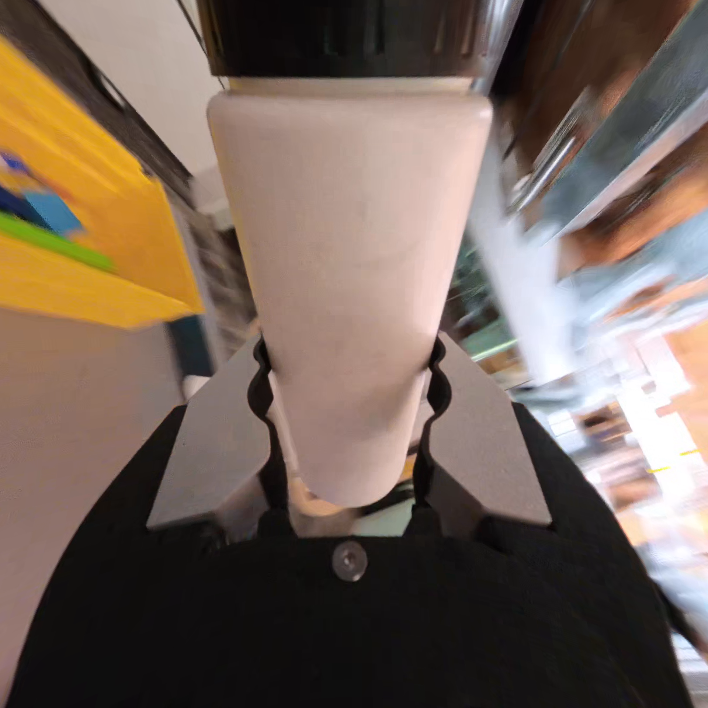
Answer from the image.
**Which of the two, the cap at (344, 38) or the surface at (174, 439), is further from the camera?**
the surface at (174, 439)

**Looking at this photo, what's the depth of the yellow bin at (76, 291)?**
roughly 27.5 centimetres

**Is the bottle at (348, 249) further back in the scene than the surface at (578, 83)?**
no

**Compute the depth of the surface at (69, 497) in camera coordinates.**
roughly 26.2 centimetres

**Say which is more distant from the camera: the surface at (653, 689) or the surface at (145, 342).**
the surface at (145, 342)

**How much distance separates the camera from the surface at (603, 301)?**
roughly 222.1 centimetres

**What's the length of the vector from the surface at (653, 689) to the yellow bin at (76, 291)?**
roughly 39.2 centimetres

